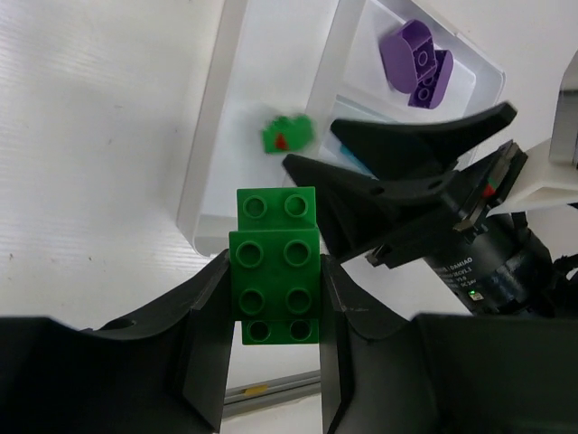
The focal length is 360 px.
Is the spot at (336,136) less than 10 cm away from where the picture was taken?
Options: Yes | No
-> No
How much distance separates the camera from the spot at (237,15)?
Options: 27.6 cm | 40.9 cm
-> 27.6 cm
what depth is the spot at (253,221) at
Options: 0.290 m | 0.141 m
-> 0.141 m
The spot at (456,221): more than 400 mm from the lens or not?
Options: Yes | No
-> No
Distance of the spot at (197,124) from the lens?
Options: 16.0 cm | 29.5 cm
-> 29.5 cm
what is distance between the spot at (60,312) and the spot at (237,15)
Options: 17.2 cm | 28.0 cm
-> 28.0 cm
